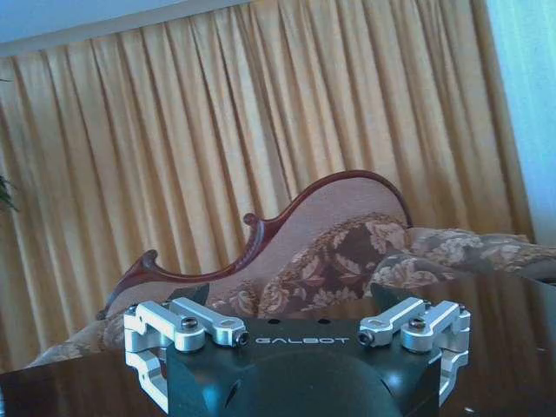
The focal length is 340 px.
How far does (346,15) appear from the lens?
2279 mm

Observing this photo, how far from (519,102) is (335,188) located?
1.078 meters

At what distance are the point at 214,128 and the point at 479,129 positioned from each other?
1786mm

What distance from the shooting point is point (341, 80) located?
90.16 inches

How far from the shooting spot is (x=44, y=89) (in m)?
2.283

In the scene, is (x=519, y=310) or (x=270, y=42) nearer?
(x=519, y=310)

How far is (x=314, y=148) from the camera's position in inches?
91.69

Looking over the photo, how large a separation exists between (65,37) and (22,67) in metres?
0.386

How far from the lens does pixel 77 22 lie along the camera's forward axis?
1976 mm

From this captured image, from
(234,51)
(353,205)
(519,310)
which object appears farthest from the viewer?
(234,51)

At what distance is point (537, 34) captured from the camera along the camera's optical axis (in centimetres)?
158.6

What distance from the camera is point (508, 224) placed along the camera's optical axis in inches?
89.21

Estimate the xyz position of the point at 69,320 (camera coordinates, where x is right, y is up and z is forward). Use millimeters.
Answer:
(-1390, -741, 2299)

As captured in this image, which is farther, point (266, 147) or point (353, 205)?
point (266, 147)

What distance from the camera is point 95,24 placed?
6.925 feet

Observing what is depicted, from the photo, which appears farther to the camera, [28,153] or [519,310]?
[28,153]

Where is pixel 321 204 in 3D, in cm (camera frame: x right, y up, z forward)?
(23.7, 3.4, 172.8)

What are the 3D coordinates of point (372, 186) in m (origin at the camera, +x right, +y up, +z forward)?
(0.500, 0.127, 1.735)

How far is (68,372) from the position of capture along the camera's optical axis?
54.0 cm

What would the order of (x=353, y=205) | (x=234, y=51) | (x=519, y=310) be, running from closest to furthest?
(x=519, y=310) < (x=353, y=205) < (x=234, y=51)

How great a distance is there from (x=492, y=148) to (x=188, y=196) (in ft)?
6.783

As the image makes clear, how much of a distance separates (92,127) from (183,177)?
71.1 centimetres

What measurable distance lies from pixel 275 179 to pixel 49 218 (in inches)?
61.66
